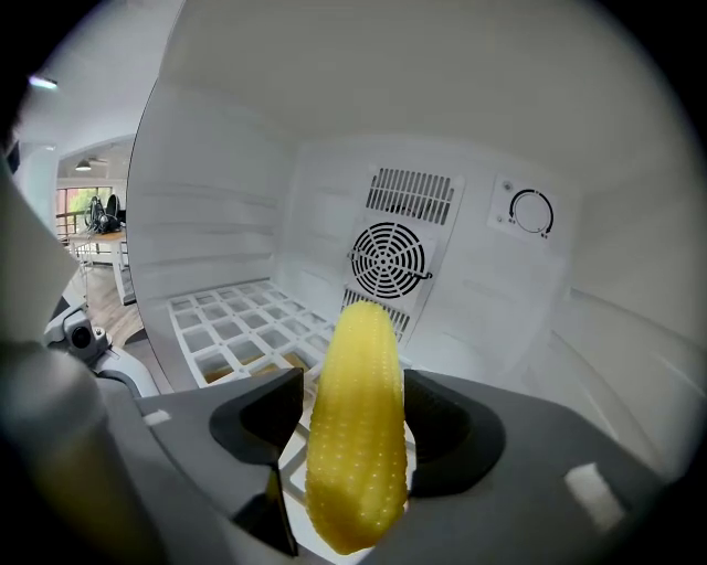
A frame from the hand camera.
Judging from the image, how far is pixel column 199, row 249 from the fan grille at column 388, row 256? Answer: Around 21.5 cm, point to point.
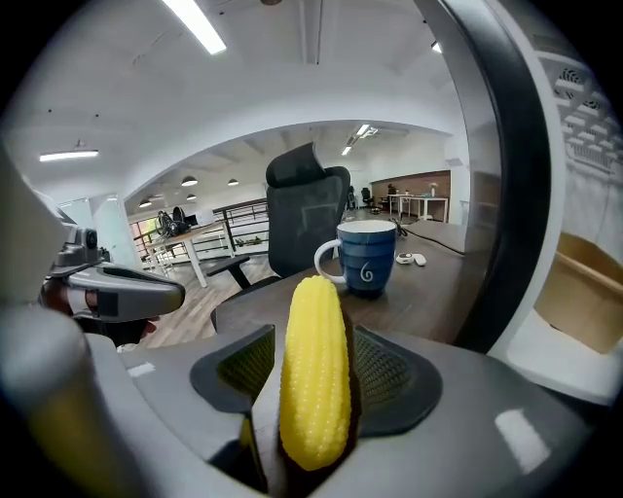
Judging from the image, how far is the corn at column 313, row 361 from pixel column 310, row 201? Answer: Around 62.0 cm, point to point.
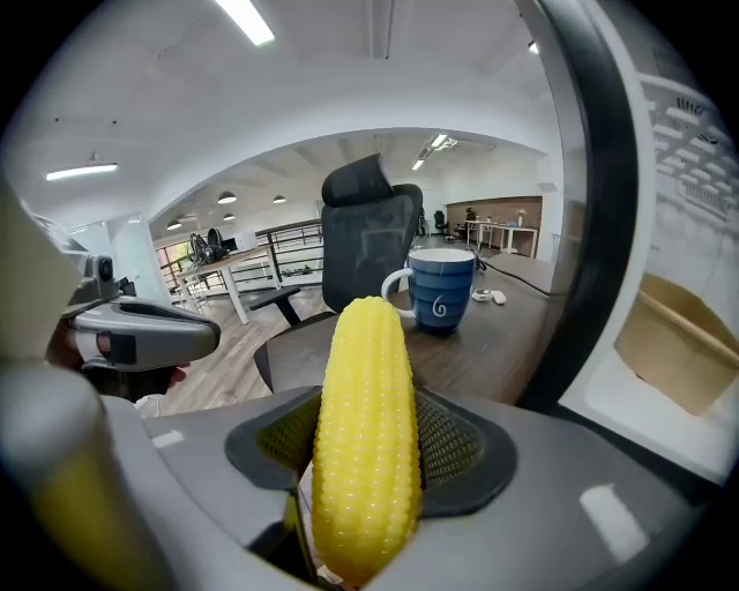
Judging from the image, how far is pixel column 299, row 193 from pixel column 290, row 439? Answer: Around 500.2 cm, point to point.
